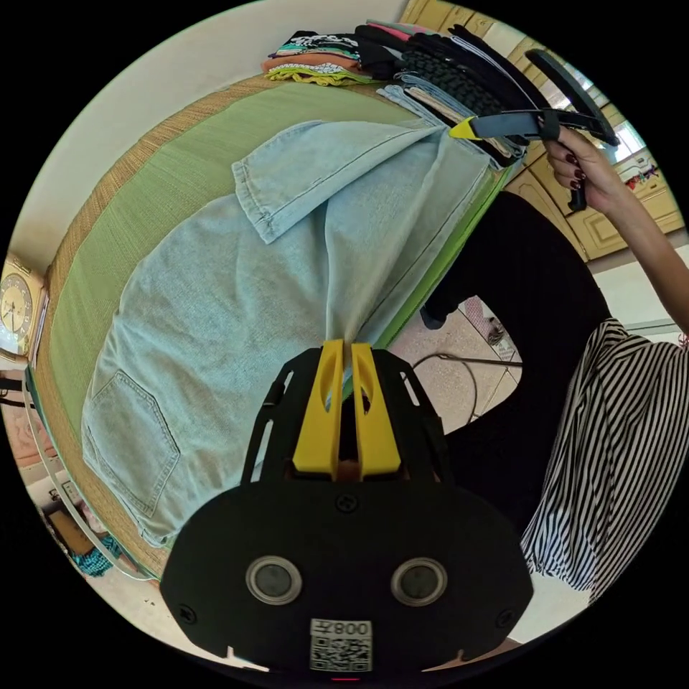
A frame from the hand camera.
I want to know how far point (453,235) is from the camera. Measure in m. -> approximately 0.268 m
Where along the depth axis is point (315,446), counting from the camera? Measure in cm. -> approximately 6.8 cm
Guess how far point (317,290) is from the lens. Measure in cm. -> approximately 23.9 cm
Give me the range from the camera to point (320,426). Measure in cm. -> approximately 7.5 cm
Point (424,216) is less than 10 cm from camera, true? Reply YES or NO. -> NO
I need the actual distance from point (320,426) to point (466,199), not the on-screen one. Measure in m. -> approximately 0.430 m
